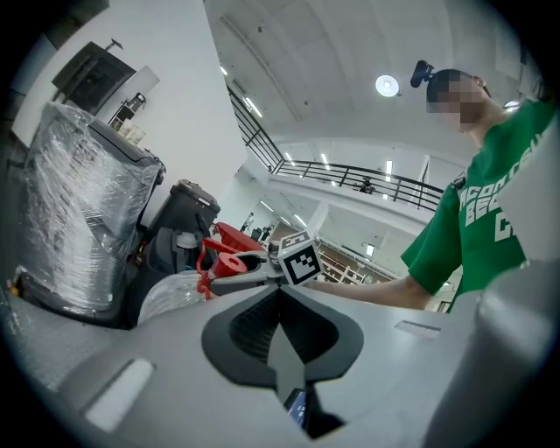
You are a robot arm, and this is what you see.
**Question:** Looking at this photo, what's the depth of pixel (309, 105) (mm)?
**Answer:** It's 4034 mm away.

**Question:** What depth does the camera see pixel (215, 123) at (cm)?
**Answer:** About 162.5 cm.

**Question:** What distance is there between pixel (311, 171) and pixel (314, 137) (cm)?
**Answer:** Roughly 167.9 cm in a straight line.

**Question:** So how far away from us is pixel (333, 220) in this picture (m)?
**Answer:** The camera is 4.513 m from pixel (333, 220).

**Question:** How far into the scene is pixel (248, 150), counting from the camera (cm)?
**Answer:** About 371.4 cm.

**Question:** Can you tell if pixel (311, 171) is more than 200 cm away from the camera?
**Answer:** yes

